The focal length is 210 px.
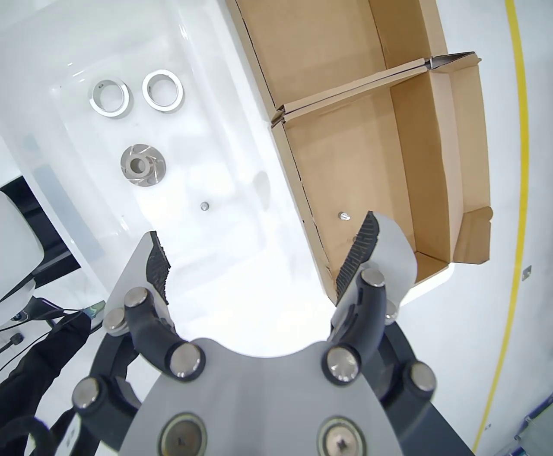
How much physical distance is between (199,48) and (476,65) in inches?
20.37

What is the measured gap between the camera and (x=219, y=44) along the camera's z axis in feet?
0.857

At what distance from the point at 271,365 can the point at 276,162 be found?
28.8cm

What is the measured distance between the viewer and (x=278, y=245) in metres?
0.351

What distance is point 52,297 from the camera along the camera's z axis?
62.2cm

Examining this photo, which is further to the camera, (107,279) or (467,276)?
(467,276)

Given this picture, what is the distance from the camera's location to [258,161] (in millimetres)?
310

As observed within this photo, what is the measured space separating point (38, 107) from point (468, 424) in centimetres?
193.5

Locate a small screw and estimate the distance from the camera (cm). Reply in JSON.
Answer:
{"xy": [344, 215], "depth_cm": 35.2}

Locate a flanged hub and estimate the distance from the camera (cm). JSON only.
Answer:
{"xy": [142, 165], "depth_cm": 26.8}

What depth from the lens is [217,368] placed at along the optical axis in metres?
0.056

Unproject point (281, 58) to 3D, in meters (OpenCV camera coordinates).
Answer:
(0.022, -0.220, 0.275)

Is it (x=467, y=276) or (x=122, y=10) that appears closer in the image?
(x=122, y=10)

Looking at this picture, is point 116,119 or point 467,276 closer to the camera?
point 116,119

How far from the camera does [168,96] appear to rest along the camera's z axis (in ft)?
0.876

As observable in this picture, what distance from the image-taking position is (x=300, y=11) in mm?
265

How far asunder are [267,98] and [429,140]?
248 mm

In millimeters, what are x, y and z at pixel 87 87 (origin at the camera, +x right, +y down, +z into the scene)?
(-224, -169, 250)

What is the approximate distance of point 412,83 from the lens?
10.97 inches
